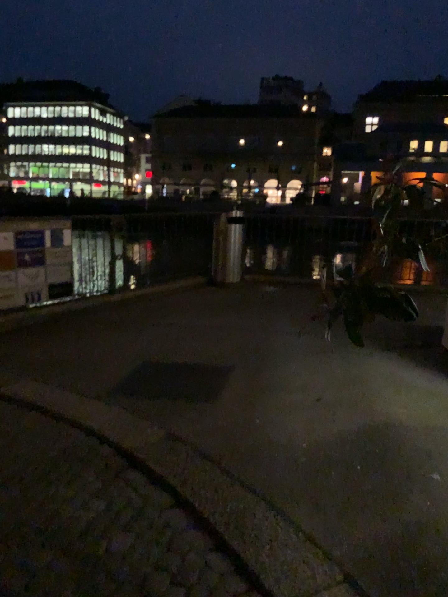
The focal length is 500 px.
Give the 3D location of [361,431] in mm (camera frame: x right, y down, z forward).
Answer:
(840, 846, 3010)

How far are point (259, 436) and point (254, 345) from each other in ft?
6.13

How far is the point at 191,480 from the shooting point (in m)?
2.53

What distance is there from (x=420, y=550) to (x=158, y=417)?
176 cm

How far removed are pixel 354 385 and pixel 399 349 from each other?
1003 mm

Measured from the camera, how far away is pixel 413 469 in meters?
2.57

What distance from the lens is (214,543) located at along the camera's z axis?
81.3 inches

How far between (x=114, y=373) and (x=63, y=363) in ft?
1.74

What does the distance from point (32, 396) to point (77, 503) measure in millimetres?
1458

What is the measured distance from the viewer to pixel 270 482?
8.14ft

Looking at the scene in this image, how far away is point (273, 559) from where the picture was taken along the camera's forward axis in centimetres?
195

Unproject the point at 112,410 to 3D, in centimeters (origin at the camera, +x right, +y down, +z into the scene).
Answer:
(-75, 80, 336)

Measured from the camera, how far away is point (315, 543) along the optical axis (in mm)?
2037

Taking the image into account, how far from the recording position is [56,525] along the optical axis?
7.09 feet

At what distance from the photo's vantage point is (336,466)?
262cm

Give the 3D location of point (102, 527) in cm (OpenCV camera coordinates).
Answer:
(-52, 102, 216)

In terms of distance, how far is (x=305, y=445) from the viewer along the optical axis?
9.37 feet
